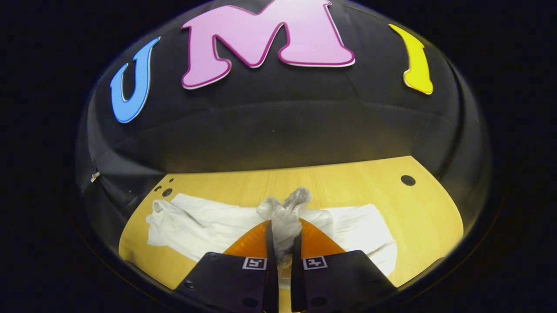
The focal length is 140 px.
Question: Measure point column 283, row 58 to point column 235, row 138, straight line.
A. 0.045m
B. 0.240m
C. 0.079m
D. 0.138m
Answer: B

Question: quick check: point column 328, row 88 or point column 189, row 141 closer to cam?
A. point column 328, row 88
B. point column 189, row 141
Answer: A

Question: Point column 235, row 138 closer than point column 283, row 58?
A. No
B. Yes
Answer: A

Question: From point column 307, row 146, how far is point column 328, row 88?
A. 0.101m
B. 0.179m
Answer: B

Question: How far is point column 307, row 146 from me, looking through this camera?
A. 0.722m
B. 1.021m
C. 0.361m
D. 0.510m
Answer: C

Question: Determine whether point column 283, row 109 is located at a distance greater than 0.5m from the camera.
A. No
B. Yes
Answer: A

Question: distance camera point column 315, row 79
A. 0.222m
B. 0.118m
Answer: A

Question: What's the as-the-crow-flies distance from point column 283, row 109 to point column 315, row 79?
A. 0.101m
B. 0.169m
C. 0.060m
Answer: A

